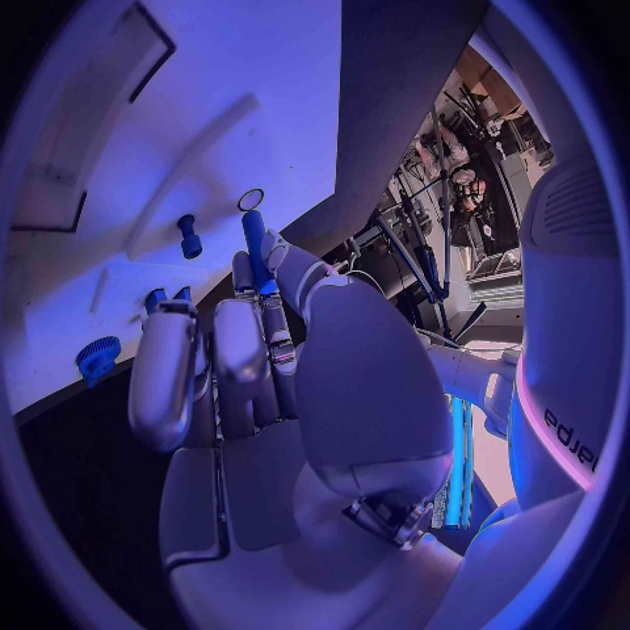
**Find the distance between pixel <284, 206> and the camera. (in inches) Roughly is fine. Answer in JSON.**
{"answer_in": 7}

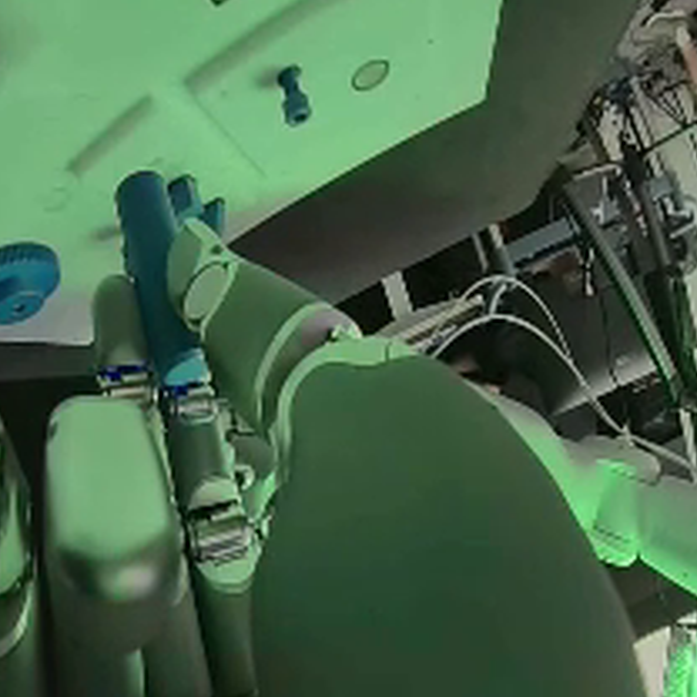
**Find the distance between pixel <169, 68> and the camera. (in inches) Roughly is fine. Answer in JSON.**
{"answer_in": 7}

